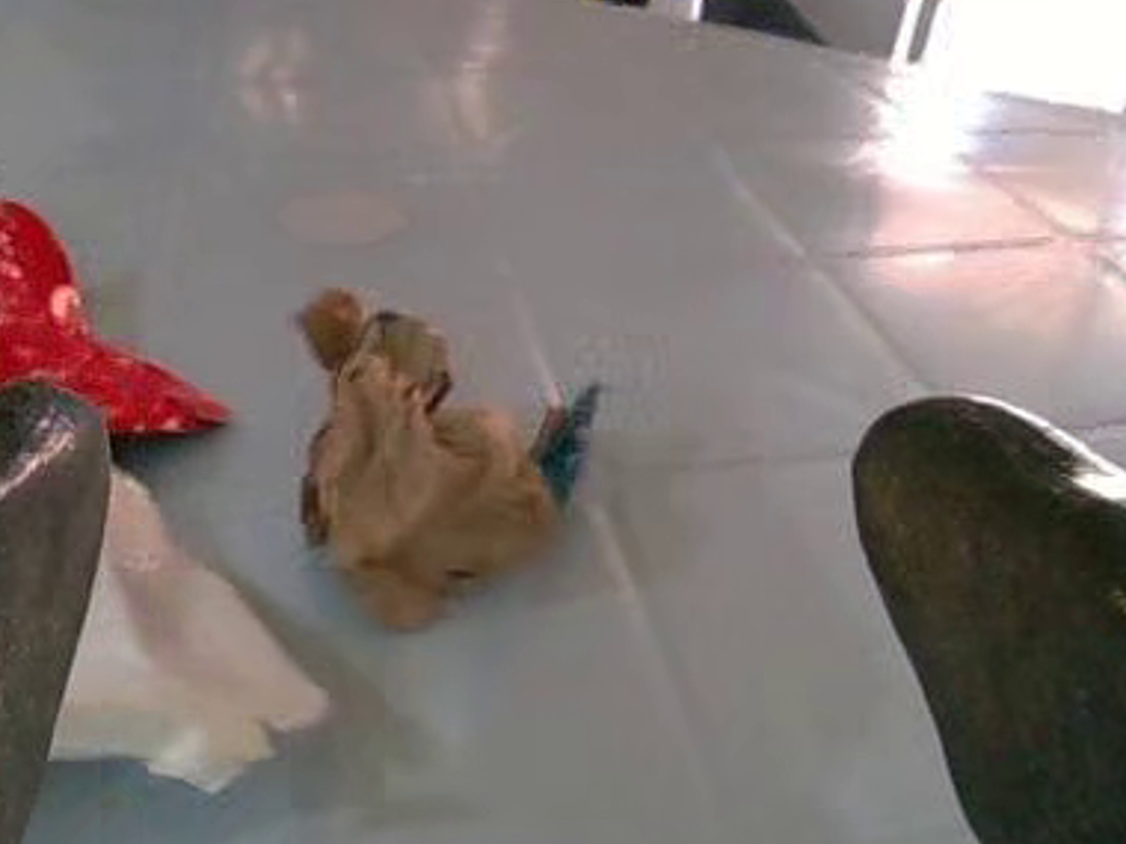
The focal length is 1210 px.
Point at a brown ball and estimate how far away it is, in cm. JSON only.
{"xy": [434, 472], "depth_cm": 25.2}
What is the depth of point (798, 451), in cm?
32.8
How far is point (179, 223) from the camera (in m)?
0.436
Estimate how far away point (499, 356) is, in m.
0.364
